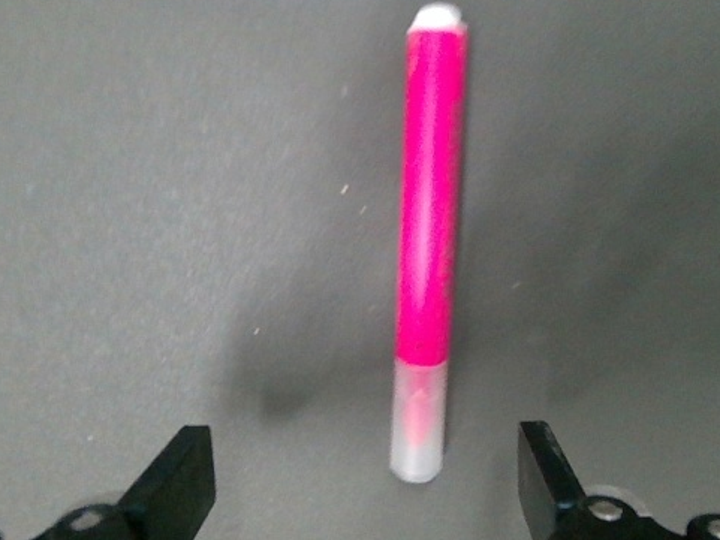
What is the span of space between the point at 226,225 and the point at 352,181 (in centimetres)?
3.8

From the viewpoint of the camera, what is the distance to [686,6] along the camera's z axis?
0.499 ft

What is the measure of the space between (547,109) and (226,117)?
0.090 metres

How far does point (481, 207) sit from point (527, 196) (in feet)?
0.045

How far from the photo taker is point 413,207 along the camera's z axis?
0.509 ft

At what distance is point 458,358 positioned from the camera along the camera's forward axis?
0.172 meters

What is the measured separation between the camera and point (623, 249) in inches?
6.48

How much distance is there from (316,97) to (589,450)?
134 millimetres

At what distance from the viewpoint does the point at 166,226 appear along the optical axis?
16.9 cm

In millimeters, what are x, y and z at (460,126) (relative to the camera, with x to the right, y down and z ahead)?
(28, -40, 160)

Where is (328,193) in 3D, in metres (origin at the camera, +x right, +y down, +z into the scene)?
(-0.009, -0.022, 0.165)

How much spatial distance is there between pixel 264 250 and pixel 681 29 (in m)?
0.134

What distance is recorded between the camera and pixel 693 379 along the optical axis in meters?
0.171

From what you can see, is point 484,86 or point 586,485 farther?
point 586,485

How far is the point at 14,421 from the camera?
0.181 m

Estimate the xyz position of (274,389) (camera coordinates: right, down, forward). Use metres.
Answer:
(-0.025, 0.035, 0.176)

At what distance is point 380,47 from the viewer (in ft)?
0.517

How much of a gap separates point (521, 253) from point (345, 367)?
0.203ft

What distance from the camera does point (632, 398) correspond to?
0.567 feet
